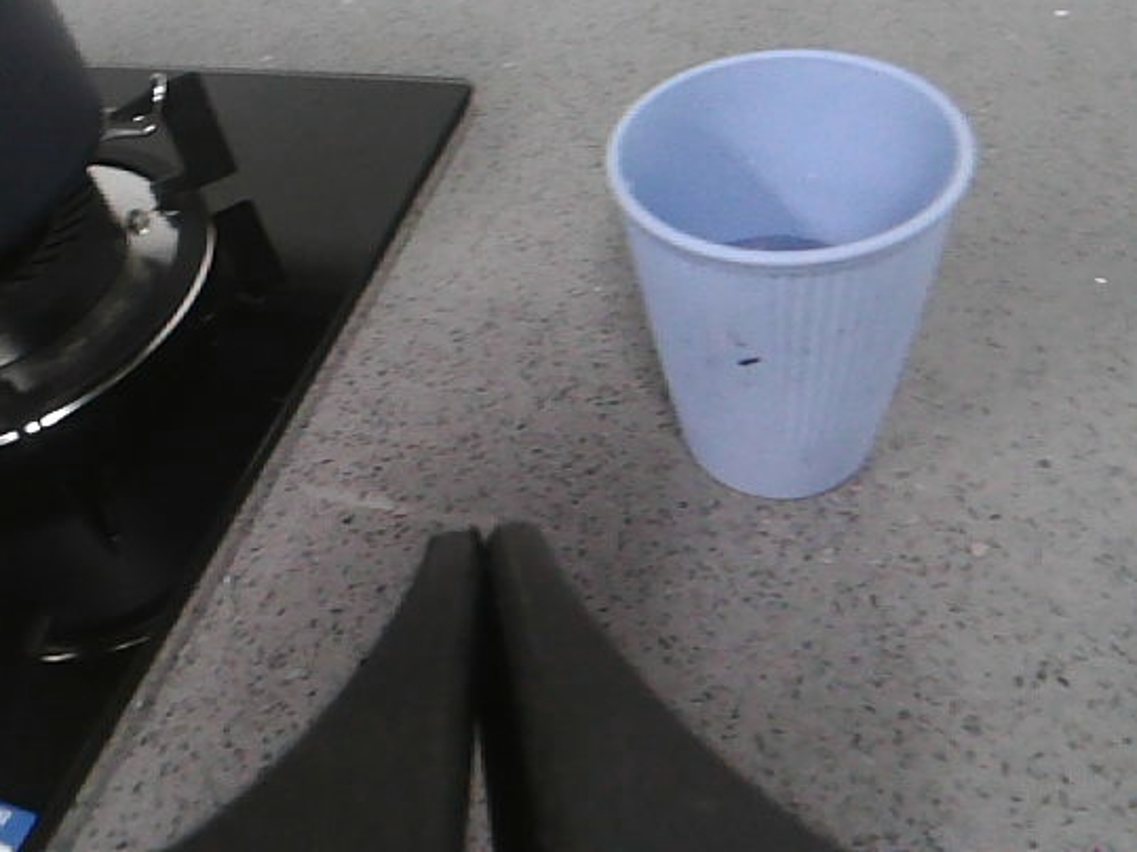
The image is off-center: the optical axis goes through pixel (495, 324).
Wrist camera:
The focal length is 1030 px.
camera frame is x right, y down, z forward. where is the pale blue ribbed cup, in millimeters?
83, -39, 292
